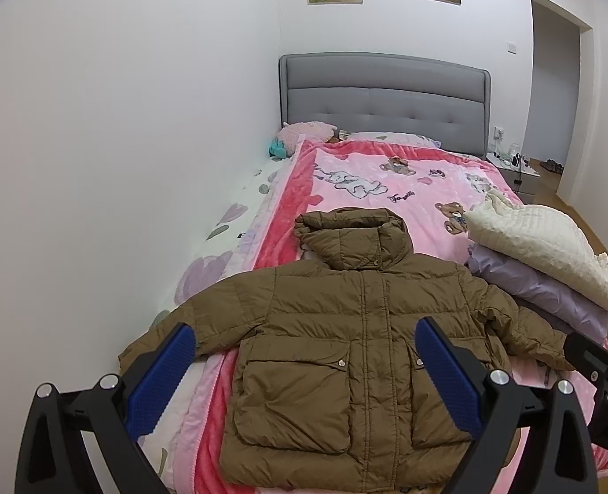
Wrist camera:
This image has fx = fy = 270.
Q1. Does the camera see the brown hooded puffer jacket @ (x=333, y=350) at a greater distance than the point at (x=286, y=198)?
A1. No

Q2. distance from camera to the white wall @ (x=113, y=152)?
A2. About 50.9 cm

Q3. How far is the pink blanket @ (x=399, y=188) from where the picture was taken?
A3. About 116.5 cm

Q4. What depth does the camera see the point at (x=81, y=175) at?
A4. About 42.3 cm

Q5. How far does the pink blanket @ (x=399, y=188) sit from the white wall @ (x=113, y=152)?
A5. About 111.1 cm

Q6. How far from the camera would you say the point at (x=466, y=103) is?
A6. About 152.5 cm

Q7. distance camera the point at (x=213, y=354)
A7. About 55.4 cm

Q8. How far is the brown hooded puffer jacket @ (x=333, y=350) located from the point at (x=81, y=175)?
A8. About 64.5 cm

